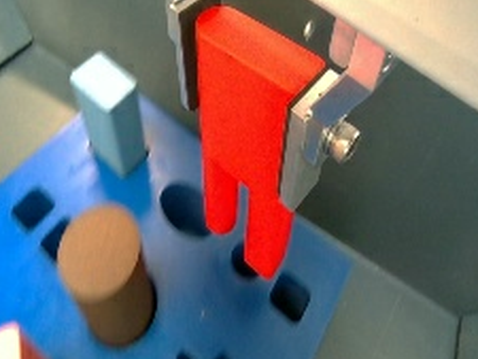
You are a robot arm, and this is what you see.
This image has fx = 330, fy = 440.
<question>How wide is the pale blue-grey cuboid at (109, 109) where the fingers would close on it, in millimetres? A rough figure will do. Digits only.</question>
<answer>42</answer>
